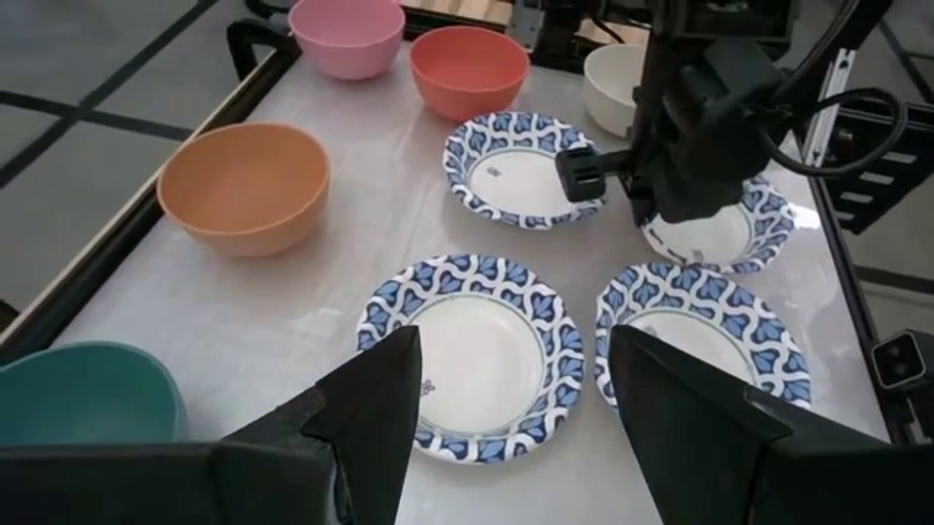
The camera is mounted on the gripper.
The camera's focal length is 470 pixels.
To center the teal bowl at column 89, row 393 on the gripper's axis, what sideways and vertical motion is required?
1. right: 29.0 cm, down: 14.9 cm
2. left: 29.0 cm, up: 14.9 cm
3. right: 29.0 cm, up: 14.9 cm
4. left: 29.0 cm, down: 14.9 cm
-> 4. left: 29.0 cm, down: 14.9 cm
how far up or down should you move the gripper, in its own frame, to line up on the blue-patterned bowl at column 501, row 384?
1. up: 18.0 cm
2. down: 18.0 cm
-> 2. down: 18.0 cm
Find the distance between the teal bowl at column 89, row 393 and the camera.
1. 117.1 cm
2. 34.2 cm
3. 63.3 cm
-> 2. 34.2 cm
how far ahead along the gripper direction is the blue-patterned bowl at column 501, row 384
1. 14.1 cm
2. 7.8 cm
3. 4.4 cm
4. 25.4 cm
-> 4. 25.4 cm
